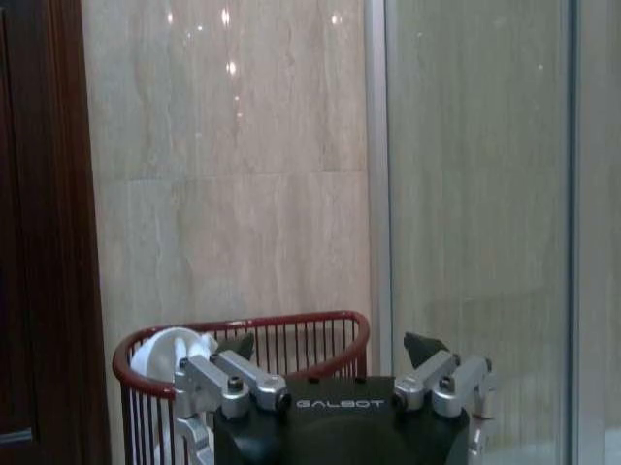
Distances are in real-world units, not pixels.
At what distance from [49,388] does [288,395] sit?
30.09 inches

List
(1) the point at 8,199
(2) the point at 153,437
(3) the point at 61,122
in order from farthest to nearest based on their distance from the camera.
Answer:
(1) the point at 8,199, (3) the point at 61,122, (2) the point at 153,437

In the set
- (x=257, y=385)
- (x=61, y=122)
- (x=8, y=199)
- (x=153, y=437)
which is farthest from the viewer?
(x=8, y=199)

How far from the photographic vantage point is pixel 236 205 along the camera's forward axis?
580 mm

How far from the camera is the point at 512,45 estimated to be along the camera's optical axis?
30.1cm

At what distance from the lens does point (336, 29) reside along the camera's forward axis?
1.963 ft

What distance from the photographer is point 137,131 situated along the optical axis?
55.3 cm

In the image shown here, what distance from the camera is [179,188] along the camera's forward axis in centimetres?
56.6

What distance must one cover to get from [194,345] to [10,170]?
0.533m

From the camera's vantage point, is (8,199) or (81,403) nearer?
(81,403)

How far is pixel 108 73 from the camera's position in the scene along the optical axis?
1.782ft

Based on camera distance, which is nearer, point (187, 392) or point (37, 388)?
point (187, 392)

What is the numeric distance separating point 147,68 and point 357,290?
490 millimetres

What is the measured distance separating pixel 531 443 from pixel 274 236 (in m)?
0.435

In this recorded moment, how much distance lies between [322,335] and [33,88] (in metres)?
0.675

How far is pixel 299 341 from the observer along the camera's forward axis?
58.8cm

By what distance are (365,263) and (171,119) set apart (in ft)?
1.348

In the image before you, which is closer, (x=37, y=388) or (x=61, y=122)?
(x=61, y=122)

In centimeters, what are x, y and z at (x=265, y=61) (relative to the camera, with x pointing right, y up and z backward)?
(-9.1, 24.5, -58.1)

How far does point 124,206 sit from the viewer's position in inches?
21.78

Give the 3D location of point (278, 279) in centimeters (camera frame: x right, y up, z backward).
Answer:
(-6.7, -6.0, -59.5)

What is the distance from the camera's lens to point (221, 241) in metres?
0.578

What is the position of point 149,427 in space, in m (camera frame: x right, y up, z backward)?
(-0.198, -0.172, -0.373)
